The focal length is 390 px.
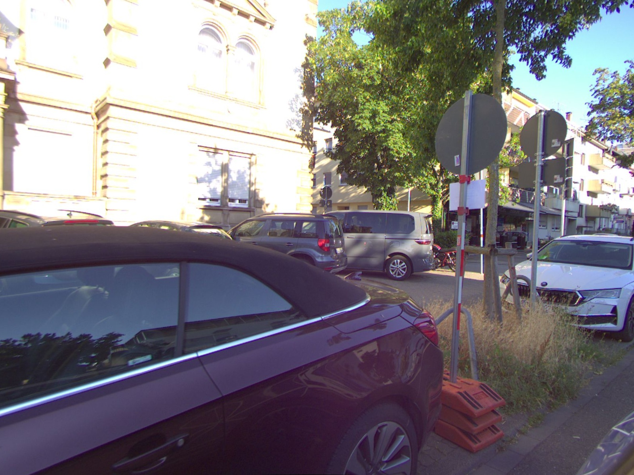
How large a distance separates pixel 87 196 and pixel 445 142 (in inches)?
415

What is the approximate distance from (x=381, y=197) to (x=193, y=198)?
739 cm

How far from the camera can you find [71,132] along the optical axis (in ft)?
38.3

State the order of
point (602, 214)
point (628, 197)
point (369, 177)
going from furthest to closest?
point (628, 197) > point (602, 214) > point (369, 177)

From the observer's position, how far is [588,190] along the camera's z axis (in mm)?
44261

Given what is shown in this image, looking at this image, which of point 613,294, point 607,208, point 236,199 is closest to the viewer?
point 613,294

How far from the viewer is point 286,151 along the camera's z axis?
15093 mm

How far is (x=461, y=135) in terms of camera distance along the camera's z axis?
3.11 metres

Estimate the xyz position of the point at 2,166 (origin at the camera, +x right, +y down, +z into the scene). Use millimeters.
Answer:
(-8638, -1893, 10618)

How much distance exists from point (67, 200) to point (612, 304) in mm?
12011

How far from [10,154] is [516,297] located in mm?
12816

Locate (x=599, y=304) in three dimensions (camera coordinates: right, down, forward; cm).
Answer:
(383, 87, 543)

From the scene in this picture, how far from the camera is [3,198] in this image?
376 inches

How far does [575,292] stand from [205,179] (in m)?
11.1

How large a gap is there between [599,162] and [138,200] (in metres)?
50.4

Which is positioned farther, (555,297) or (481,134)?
(555,297)

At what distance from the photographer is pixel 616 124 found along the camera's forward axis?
2106cm

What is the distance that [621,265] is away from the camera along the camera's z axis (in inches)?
238

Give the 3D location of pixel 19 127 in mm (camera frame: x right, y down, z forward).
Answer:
(-8334, -2976, 10796)

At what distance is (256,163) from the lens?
560 inches

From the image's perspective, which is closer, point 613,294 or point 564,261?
point 613,294

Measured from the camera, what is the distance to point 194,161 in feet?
41.4

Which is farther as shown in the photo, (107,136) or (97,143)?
(97,143)
